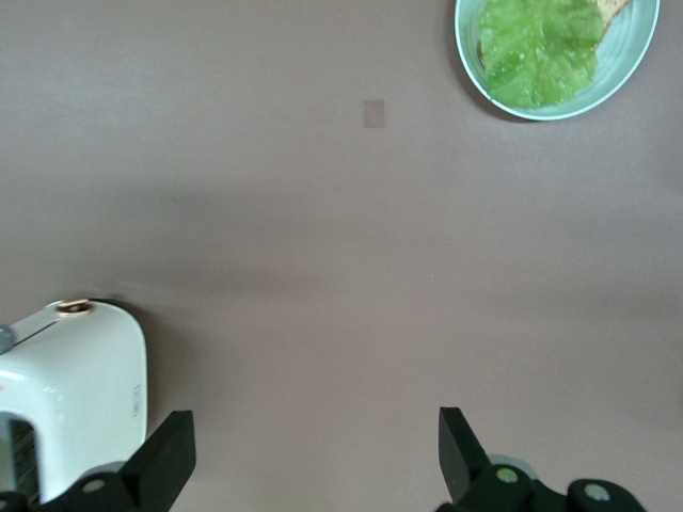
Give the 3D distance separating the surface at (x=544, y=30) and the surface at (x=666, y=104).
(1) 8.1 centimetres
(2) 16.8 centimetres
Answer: (2)
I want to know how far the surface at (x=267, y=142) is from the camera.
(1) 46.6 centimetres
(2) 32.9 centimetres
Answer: (1)
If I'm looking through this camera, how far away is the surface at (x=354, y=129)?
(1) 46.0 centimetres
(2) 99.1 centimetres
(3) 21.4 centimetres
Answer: (1)
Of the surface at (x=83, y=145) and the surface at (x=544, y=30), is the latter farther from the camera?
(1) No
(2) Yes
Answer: (1)
